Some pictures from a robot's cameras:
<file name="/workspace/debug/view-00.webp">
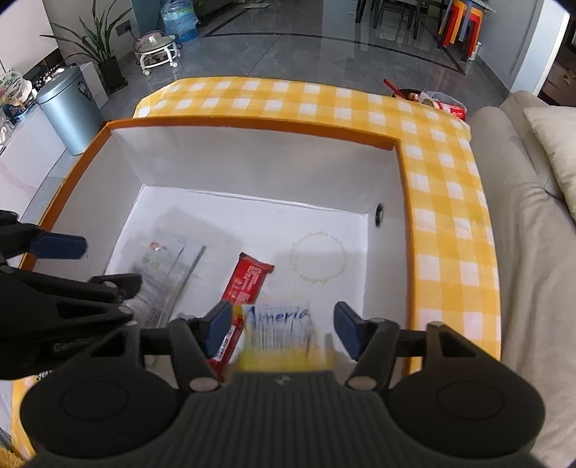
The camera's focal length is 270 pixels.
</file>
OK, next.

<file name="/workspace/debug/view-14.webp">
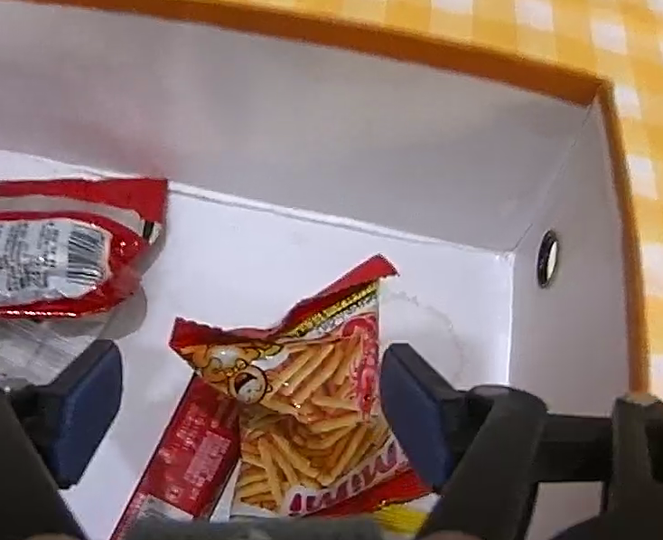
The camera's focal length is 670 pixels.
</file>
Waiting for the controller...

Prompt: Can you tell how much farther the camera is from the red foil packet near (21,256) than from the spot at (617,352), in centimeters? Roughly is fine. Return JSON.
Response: {"answer_cm": 6}

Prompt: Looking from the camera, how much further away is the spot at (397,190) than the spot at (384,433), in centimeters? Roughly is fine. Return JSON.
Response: {"answer_cm": 7}

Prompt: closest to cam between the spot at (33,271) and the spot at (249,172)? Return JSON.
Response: {"answer": "spot at (33,271)"}

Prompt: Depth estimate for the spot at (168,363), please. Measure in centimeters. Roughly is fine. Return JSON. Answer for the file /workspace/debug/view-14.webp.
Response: {"answer_cm": 27}

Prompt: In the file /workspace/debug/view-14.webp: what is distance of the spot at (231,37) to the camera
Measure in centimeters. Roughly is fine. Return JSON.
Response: {"answer_cm": 23}

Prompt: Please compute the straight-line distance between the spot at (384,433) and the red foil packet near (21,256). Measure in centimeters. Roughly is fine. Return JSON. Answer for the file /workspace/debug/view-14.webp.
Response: {"answer_cm": 15}

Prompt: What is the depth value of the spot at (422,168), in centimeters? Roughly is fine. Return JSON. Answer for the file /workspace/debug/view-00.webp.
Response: {"answer_cm": 34}

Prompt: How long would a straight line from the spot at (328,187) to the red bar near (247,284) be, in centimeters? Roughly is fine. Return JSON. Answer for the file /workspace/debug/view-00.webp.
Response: {"answer_cm": 12}

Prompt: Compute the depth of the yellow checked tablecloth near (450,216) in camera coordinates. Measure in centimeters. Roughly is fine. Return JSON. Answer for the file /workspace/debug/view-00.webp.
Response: {"answer_cm": 30}

